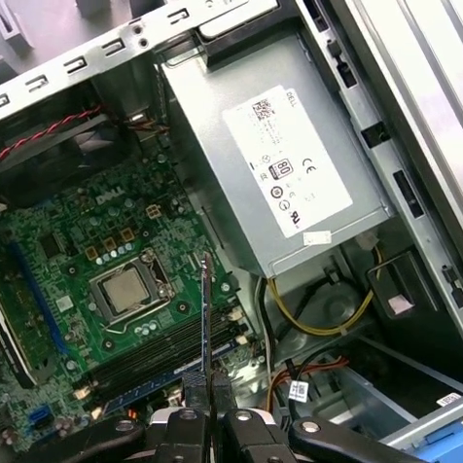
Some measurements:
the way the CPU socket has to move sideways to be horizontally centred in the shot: right.
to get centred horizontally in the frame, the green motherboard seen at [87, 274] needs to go right.
